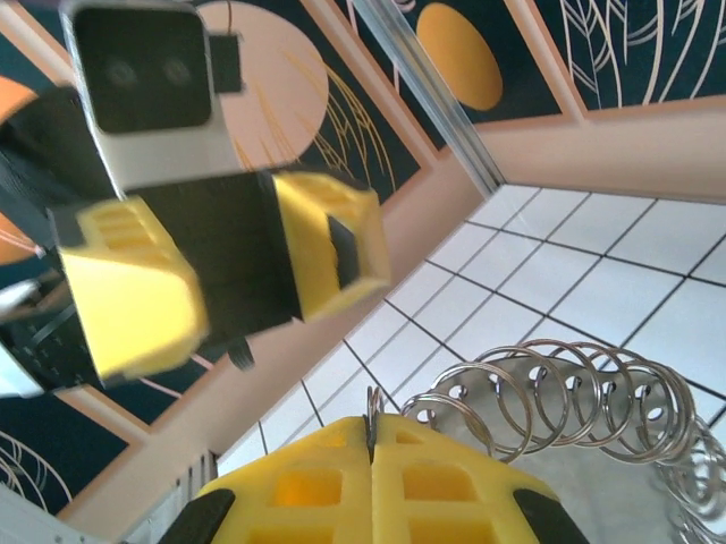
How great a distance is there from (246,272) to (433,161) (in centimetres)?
69.1

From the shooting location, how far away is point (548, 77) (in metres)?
0.563

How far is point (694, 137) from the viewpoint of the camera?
0.464 metres

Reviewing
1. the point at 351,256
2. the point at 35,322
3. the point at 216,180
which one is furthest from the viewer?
the point at 35,322

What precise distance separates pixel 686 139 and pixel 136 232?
55.5 cm

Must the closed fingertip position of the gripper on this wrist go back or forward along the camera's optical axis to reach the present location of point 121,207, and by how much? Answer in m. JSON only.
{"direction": "forward", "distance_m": 0.047}

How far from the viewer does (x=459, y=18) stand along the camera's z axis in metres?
0.610

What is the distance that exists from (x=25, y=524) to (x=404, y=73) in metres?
0.767

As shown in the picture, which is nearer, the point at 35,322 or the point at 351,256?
the point at 351,256

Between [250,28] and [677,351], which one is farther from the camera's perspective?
[250,28]

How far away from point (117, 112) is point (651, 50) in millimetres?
490

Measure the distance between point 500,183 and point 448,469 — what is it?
83.7cm

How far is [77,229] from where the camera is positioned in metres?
0.123

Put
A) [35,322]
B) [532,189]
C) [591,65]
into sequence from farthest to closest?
[532,189]
[591,65]
[35,322]

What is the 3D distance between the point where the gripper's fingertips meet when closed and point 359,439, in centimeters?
1.6

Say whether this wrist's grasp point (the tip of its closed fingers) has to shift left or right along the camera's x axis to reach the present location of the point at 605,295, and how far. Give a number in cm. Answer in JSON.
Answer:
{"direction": "right", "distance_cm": 26.0}

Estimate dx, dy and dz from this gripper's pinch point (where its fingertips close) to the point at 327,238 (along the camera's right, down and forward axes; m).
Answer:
(-0.013, -0.046, 0.045)

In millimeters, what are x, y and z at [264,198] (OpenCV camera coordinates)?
(-39, -31, 180)

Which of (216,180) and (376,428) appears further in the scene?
(216,180)

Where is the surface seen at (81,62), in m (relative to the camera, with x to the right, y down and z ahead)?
(-0.092, -0.070, 0.144)

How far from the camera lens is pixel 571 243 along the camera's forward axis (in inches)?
22.73

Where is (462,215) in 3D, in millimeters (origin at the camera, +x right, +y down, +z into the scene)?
(191, -117, 861)

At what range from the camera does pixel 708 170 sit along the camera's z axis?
0.479 m

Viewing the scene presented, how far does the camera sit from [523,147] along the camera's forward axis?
719 mm

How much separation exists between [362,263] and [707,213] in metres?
0.508

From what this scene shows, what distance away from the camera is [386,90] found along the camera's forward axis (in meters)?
0.759

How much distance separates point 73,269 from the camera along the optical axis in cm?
10.8
